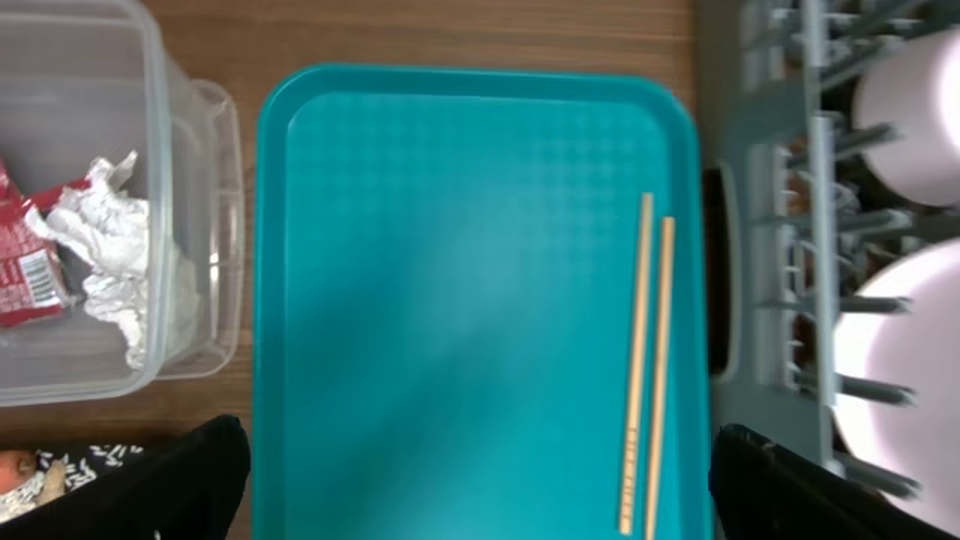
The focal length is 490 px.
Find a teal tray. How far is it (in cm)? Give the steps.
Position in the image: (455, 180)
Endpoints: (255, 302), (704, 302)
Size in pixels = 704 − 255 = 449 px
True size ≈ 30.1 cm
Distance from the camera = focal length × true size / size in pixels = 490 × 30.1 / 449 = 32.8 cm
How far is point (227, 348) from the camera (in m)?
0.310
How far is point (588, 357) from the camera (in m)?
0.343
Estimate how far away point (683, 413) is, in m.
0.346
